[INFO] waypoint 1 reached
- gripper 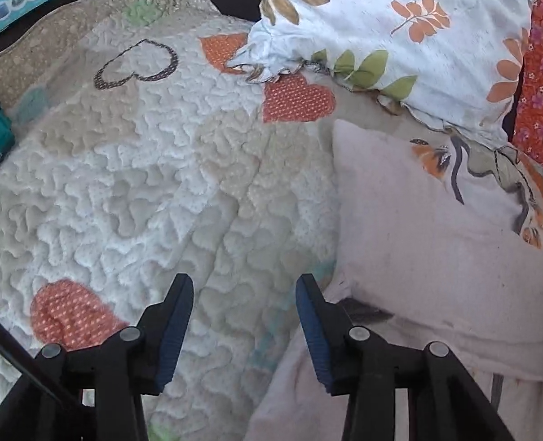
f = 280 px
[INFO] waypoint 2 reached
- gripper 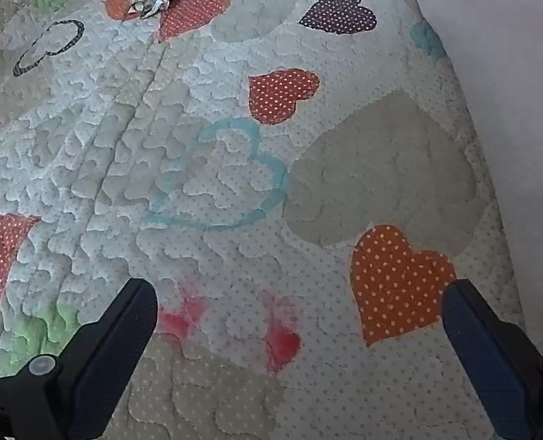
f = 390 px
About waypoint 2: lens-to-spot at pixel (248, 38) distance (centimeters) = 32.5
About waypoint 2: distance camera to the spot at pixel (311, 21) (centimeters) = 32.3
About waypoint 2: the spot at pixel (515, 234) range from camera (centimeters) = 15.4
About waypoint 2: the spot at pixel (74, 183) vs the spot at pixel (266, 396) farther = spot at pixel (74, 183)
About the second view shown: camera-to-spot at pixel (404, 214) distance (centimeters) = 20.0
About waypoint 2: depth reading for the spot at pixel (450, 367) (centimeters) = 15.0
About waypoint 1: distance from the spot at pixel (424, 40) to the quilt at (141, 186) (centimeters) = 33.8
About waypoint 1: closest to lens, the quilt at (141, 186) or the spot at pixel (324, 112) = quilt at (141, 186)
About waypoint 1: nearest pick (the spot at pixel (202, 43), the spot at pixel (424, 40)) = spot at pixel (424, 40)
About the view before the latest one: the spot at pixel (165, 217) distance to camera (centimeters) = 19.2
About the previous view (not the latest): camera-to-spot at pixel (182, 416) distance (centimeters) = 13.2
